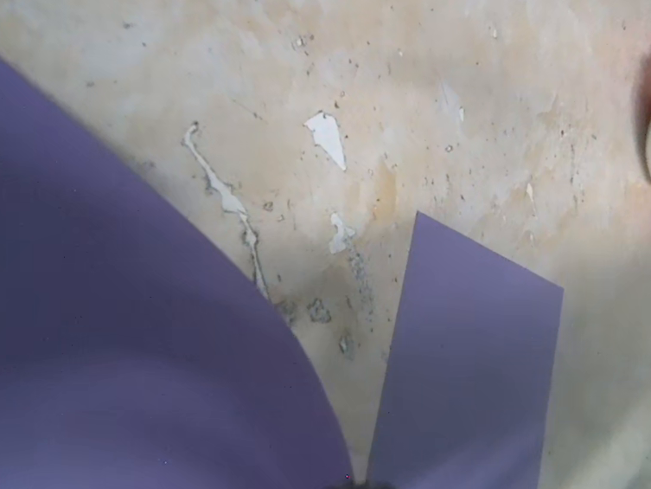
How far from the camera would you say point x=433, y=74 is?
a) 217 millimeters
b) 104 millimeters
a) 217 millimeters
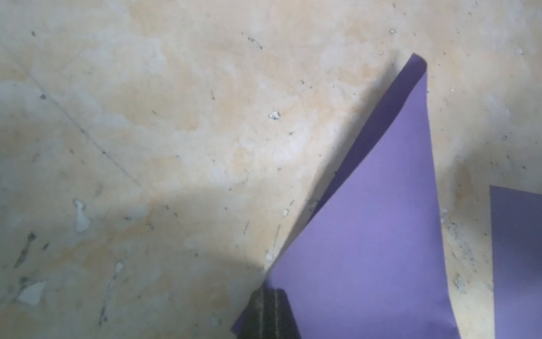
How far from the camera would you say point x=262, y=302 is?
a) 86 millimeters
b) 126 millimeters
a) 86 millimeters
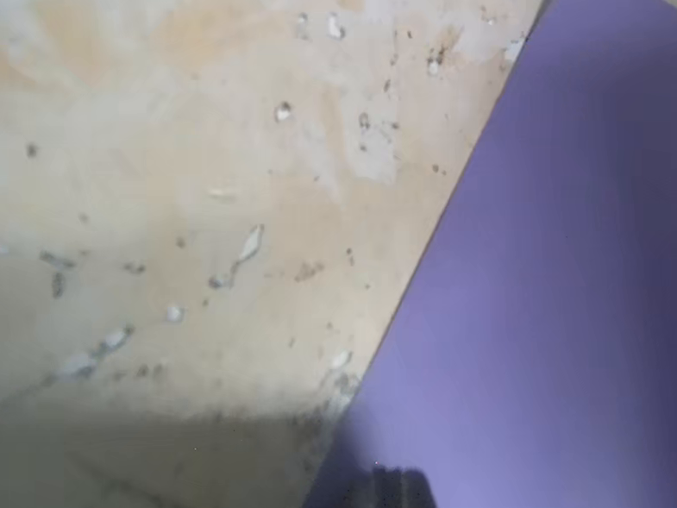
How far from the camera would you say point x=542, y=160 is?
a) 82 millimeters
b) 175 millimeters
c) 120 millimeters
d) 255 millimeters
c) 120 millimeters
